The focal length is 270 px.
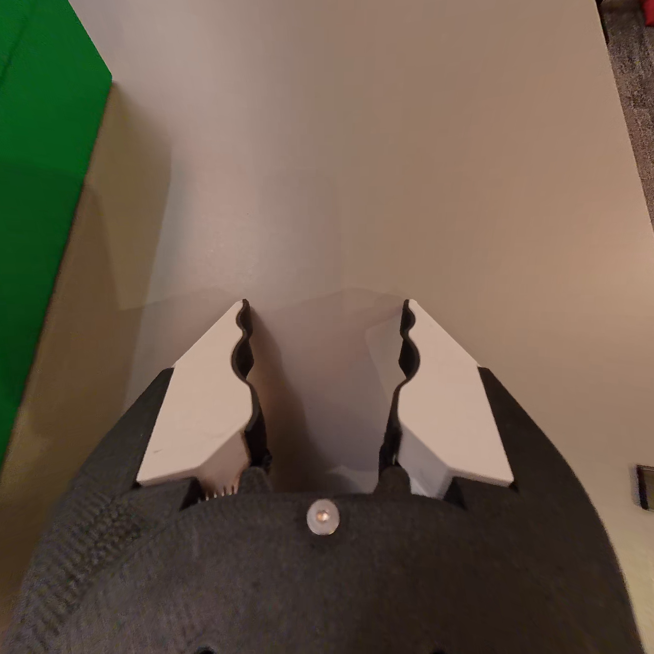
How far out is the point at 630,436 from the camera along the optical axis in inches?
5.30

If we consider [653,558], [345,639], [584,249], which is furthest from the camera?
[584,249]

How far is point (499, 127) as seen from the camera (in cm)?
17.6

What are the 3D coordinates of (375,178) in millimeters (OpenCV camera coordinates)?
(30, -91, 169)

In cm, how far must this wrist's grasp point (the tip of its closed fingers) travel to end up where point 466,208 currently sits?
10.0

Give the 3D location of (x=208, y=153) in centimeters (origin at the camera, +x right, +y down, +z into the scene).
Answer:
(-7.5, -11.1, 17.4)

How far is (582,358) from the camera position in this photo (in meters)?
0.143

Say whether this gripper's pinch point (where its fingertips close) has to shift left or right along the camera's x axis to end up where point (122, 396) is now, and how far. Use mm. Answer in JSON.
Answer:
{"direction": "left", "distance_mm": 106}

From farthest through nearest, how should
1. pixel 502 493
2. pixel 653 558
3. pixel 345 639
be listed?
pixel 653 558 → pixel 502 493 → pixel 345 639

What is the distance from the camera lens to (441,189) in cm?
16.7

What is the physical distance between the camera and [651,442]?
0.134 metres

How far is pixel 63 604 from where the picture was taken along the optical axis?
42mm

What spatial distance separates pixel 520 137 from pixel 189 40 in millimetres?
237

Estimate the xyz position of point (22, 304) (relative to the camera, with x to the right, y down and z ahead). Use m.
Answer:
(-0.153, -0.011, 0.138)

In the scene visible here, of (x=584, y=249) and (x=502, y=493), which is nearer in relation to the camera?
(x=502, y=493)

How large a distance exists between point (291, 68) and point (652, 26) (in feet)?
8.365

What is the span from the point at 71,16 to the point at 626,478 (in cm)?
37.6

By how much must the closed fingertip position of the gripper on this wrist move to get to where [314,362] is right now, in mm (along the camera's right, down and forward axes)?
(-7, 34, -8)

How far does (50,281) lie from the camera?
0.152m

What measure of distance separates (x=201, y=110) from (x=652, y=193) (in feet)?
6.133

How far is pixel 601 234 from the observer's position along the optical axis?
0.158 m

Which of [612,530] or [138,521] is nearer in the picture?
[138,521]

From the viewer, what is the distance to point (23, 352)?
0.139 meters

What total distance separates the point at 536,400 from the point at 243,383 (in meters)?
0.144

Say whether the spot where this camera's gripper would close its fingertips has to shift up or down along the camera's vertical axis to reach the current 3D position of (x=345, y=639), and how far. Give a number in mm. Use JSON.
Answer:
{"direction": "down", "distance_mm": 57}

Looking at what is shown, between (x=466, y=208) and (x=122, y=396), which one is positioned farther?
(x=466, y=208)

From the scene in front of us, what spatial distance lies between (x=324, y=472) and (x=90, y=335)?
5.67 inches
